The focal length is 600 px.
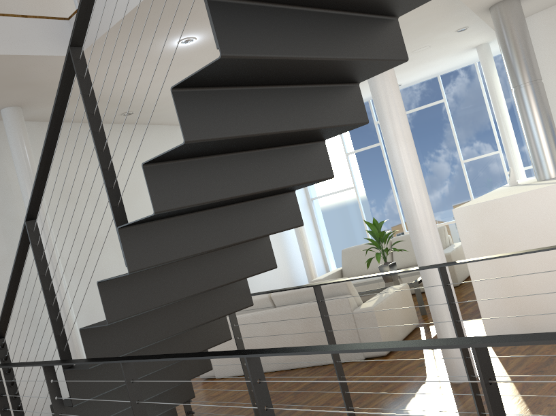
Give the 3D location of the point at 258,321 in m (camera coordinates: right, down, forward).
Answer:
(-0.14, 0.84, 4.42)

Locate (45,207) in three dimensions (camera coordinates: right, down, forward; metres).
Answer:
(-1.75, 0.00, 4.57)

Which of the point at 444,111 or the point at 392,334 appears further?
the point at 444,111

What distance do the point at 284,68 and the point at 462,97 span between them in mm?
6570

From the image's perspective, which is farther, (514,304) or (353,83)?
(514,304)

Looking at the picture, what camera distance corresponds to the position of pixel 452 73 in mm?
7944

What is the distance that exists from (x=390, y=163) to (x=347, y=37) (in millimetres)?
1276

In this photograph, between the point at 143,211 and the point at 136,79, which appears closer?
the point at 136,79

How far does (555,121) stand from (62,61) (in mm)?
3944

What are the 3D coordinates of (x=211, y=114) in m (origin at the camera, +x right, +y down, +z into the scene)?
(-0.20, -0.29, 1.86)

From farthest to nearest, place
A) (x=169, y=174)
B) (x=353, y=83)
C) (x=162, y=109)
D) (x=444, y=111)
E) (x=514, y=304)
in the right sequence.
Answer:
(x=444, y=111), (x=162, y=109), (x=514, y=304), (x=353, y=83), (x=169, y=174)

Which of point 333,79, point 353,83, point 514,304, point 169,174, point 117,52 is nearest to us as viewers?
point 169,174

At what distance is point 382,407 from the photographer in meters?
3.04

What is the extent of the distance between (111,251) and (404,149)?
328cm

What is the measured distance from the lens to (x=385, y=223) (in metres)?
8.59

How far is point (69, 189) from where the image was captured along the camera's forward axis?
206 inches

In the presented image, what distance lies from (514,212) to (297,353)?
8.15ft

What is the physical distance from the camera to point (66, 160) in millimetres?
5297

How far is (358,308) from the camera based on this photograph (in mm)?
4064

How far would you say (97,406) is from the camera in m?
2.94

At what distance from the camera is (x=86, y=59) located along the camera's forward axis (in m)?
3.98

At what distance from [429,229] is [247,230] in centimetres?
109

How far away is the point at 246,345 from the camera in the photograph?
450 cm
